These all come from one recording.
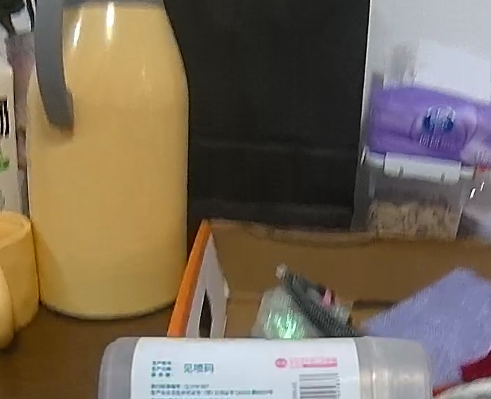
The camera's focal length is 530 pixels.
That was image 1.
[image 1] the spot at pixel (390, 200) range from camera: 527 millimeters.
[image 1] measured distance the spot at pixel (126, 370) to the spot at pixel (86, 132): 287 millimeters.
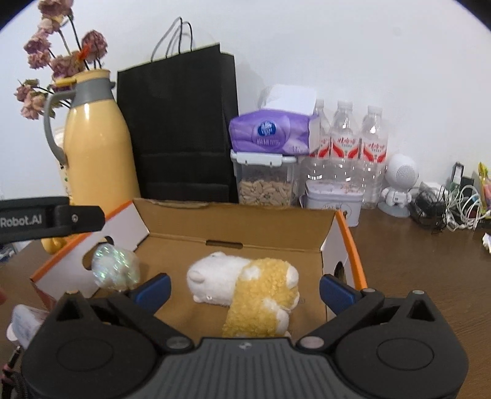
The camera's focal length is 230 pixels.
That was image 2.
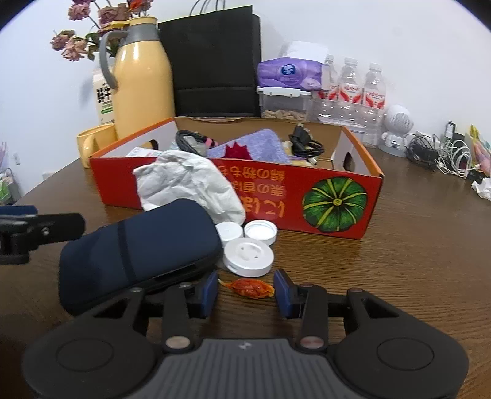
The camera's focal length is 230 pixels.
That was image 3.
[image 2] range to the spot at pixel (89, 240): 256 millimeters.
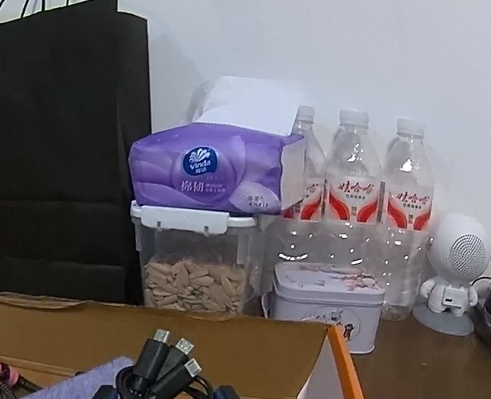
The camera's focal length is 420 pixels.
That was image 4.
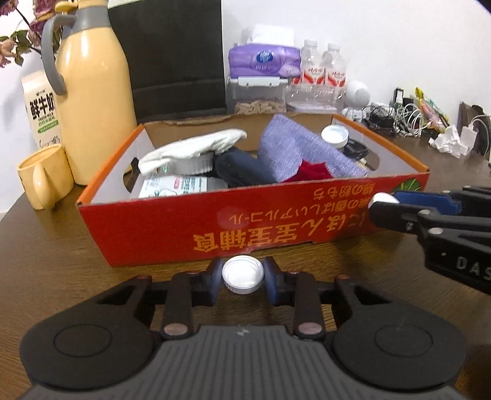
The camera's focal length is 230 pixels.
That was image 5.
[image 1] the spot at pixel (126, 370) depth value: 114 millimeters.
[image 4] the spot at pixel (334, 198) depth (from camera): 438 millimeters.
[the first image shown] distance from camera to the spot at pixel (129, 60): 377 millimeters.
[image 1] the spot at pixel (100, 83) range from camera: 367 millimeters.
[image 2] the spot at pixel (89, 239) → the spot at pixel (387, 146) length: 588 millimeters.
